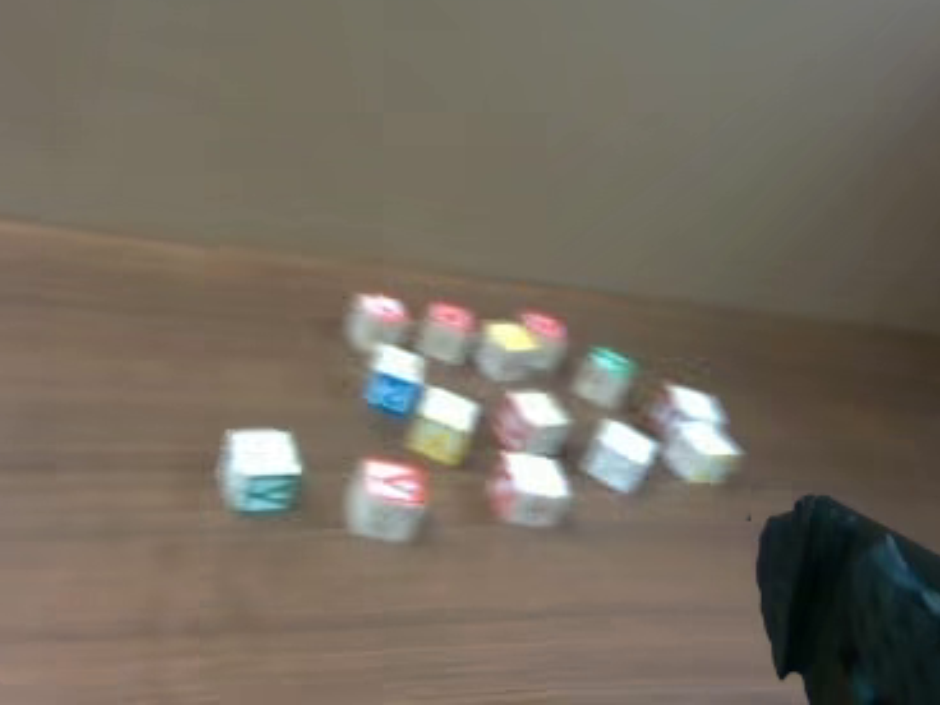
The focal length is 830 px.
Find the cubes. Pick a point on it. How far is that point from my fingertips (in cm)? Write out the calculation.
Where the fingertips would meet: pixel (378, 540), depth ≈ 9.5 cm
Cubes: pixel (512, 412), depth ≈ 54.0 cm
Forward = object depth - fingertip depth = 54.0 - 9.5 = 44.5 cm
Right of the fingertips ≈ 8.2 cm
Down from the fingertips ≈ 7.4 cm
Total distance = sqrt(forward^2 + right^2 + down^2) = sqrt(44.5^2 + 8.2^2 + 7.4^2) = 45.9 cm
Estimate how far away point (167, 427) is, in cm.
46.5
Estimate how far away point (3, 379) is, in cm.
46.1
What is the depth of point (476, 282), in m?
0.718
